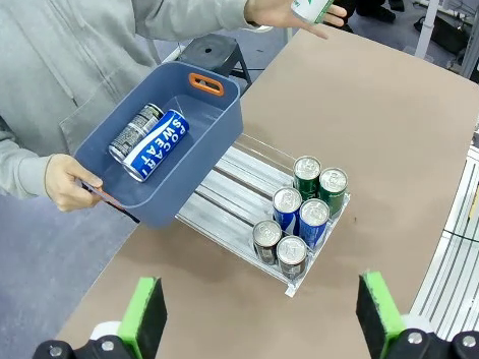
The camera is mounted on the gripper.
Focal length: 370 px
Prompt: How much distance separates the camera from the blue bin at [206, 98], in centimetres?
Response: 71.7 centimetres

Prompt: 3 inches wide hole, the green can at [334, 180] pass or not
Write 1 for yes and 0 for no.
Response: 1

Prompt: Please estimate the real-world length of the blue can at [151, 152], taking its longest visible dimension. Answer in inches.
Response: 5.8 inches

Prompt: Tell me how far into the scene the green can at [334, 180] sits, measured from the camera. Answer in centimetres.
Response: 65.2 centimetres

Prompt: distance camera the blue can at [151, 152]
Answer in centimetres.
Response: 62.5 centimetres

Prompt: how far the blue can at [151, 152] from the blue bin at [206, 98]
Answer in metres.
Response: 0.168 metres

